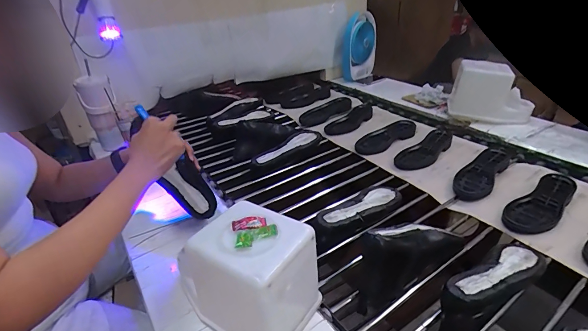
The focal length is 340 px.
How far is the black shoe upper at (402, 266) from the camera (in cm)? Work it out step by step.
Opposite edges: (359, 313), (461, 235)
Real size ≈ 24.1 cm
Size in pixels = √((461 - 359)² + (313 - 235)²) = 128 px
Distance = focal length · real size / size in pixels = 340 · 24.1 / 128 = 64.0 cm
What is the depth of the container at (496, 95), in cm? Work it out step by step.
Opposite edges: (447, 105), (534, 105)
Real size ≈ 29.5 cm
Size in pixels = 534 - 447 = 87 px
Distance = focal length · real size / size in pixels = 340 · 29.5 / 87 = 115.3 cm
